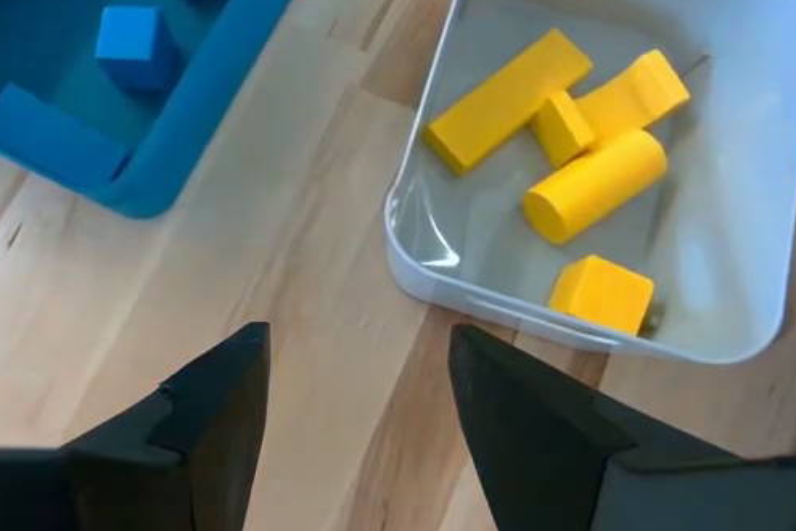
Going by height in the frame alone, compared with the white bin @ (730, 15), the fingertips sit lower.
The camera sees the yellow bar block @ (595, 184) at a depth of 9.3 in.
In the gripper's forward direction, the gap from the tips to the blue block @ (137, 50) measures 7.1 in.
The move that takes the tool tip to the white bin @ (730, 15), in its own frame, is 7.3 in right, 3.2 in up and 6.9 in forward.
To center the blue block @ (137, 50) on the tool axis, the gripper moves 4.0 in left and 2.5 in up.
